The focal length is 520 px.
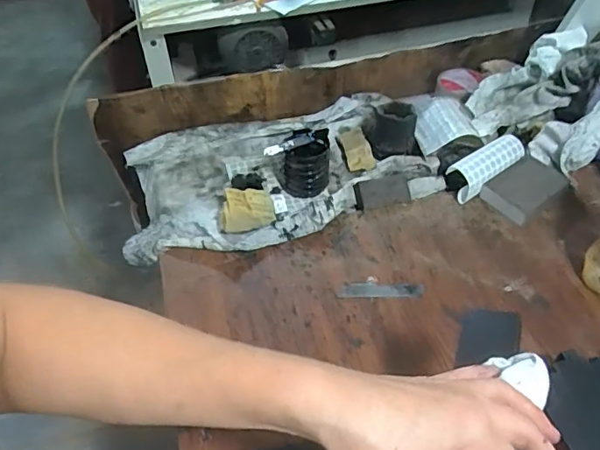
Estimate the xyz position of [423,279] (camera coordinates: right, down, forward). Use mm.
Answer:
(148, 65, 621)

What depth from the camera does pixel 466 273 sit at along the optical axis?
616 millimetres

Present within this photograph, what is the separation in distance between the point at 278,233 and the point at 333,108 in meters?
0.251

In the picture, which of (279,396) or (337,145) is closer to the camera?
(279,396)

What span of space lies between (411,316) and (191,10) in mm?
791

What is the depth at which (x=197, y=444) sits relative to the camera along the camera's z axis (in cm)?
48.7

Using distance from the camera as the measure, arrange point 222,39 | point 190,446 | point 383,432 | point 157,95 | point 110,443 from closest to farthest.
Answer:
point 383,432
point 190,446
point 157,95
point 222,39
point 110,443

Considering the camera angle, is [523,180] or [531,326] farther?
[523,180]

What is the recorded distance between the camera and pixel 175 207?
0.709 meters

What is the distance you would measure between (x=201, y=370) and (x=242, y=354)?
0.080 feet

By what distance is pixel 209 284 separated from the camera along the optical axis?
23.91 inches

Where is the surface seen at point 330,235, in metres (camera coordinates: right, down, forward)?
(0.039, 0.013, 0.653)

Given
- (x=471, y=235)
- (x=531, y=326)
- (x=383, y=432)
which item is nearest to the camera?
(x=383, y=432)

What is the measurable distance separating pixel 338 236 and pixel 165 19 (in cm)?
65.4

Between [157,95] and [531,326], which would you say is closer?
[531,326]

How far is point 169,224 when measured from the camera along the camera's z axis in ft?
2.253

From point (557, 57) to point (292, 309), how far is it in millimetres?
539

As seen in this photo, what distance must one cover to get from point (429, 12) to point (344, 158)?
1.038 m

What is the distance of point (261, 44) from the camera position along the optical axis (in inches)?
46.37

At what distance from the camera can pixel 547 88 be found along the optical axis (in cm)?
75.4

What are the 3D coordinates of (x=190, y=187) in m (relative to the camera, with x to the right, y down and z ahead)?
(-0.156, -0.053, 0.739)

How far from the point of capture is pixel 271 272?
24.38 inches

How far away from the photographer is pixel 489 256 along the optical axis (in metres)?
0.626
